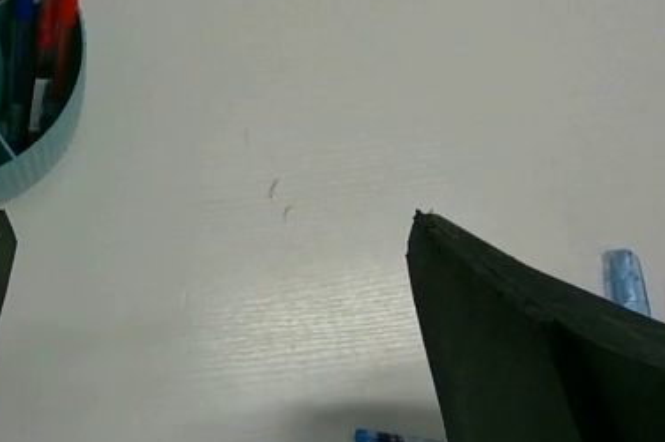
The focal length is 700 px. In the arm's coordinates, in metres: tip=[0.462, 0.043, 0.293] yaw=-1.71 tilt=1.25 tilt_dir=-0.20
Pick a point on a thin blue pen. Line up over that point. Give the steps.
Thin blue pen: pixel (22, 71)
Spot straight below the gripper: (138, 346)
Error right in the image ≈ -0.071 m
Error up in the image ≈ 0.131 m
Image right, in the arm's axes = (cos(yaw), sin(yaw)) = (cos(-1.71), sin(-1.71)) = (-0.139, -0.990)
Image up, in the arm's axes = (-sin(yaw), cos(yaw)) = (0.990, -0.139)
Move = error right × image right + error up × image up = -0.071 × (-0.139, -0.990) + 0.131 × (0.990, -0.139) = (0.140, 0.052) m
Target = tip + move = (0.462, 0.043) + (0.140, 0.052) = (0.602, 0.095) m
Distance to move = √(0.140² + 0.052²) = 0.149 m
Lined up to begin with (within 0.02 m)? 0.149 ≥ 0.02, so no
